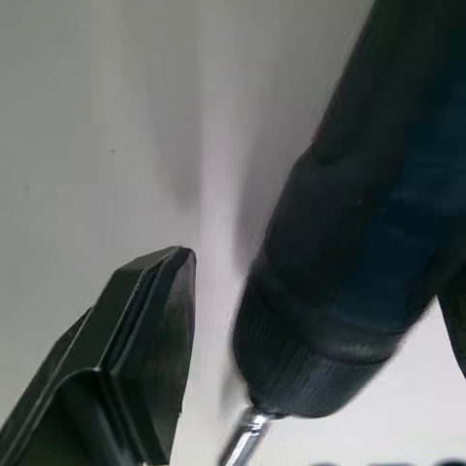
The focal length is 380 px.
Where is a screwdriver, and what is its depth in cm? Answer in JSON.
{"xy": [406, 169], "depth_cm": 6.4}
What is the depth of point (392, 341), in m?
0.078
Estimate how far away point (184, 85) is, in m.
0.093
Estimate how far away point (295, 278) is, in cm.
7.7
